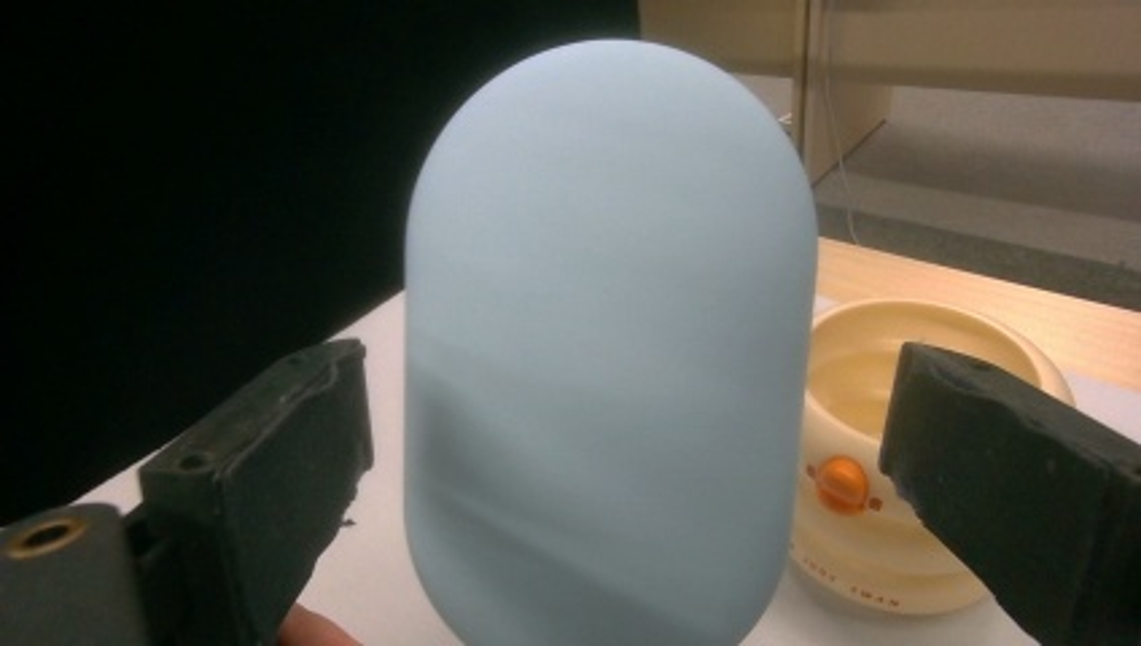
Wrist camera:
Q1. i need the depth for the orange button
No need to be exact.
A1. 8in

